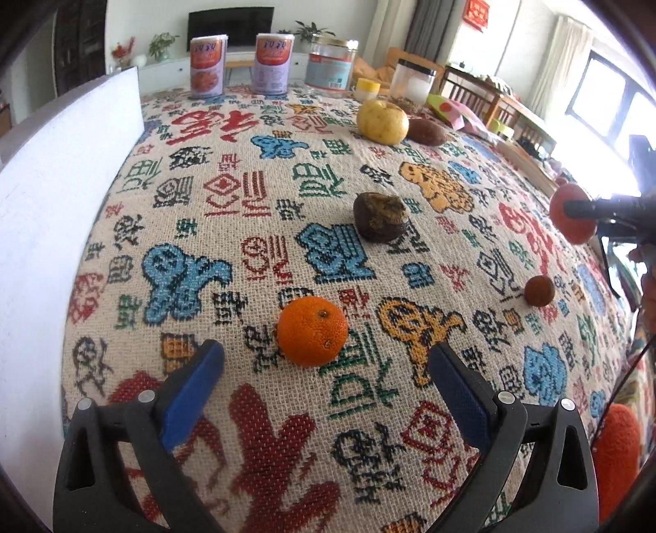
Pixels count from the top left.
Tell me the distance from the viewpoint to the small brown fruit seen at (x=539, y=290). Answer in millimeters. Roughly 156 millimeters.
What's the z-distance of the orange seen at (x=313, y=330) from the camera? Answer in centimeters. Depth: 10.3 centimeters.
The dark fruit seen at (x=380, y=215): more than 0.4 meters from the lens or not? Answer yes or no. No.
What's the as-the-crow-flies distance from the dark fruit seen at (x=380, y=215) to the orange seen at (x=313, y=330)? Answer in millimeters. Somewhere around 95 millimeters.
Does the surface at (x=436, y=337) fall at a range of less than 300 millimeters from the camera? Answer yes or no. Yes.
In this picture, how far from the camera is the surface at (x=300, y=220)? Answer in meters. Estimated at 0.176 meters.
